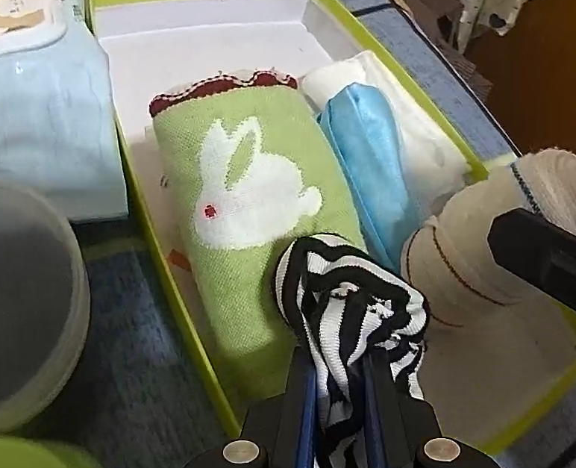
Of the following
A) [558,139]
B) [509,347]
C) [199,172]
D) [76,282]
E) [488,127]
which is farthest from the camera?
[558,139]

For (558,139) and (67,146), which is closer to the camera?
(67,146)

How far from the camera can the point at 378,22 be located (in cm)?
27.6

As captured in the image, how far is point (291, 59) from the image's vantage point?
9.36 inches

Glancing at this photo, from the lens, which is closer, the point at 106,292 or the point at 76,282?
the point at 76,282

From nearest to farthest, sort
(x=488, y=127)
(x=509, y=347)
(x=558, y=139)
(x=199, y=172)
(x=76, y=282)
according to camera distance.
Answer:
(x=76, y=282) → (x=199, y=172) → (x=509, y=347) → (x=488, y=127) → (x=558, y=139)

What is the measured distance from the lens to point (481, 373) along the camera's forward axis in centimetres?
15.7

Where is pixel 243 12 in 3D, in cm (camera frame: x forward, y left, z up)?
(24.1, 2.8, 12.6)

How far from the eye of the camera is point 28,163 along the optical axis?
0.118m

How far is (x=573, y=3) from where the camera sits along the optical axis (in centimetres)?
63.7

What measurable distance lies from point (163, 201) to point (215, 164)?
1.96 inches

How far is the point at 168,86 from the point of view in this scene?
20.3cm

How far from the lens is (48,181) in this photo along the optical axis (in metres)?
0.123

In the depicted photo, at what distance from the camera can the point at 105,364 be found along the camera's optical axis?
5.18 inches

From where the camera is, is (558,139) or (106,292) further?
(558,139)

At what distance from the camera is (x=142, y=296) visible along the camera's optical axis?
0.146 m

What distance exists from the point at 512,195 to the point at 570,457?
118mm

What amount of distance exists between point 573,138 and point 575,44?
0.594ft

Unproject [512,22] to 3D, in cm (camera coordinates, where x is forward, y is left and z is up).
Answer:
(70.4, -40.2, 39.2)

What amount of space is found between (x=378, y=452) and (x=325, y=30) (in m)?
0.233

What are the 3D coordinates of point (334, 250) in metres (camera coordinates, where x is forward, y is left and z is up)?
(0.120, -0.012, -0.004)

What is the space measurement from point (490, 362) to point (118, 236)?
5.77 inches

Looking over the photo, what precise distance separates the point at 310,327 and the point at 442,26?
2.508 feet
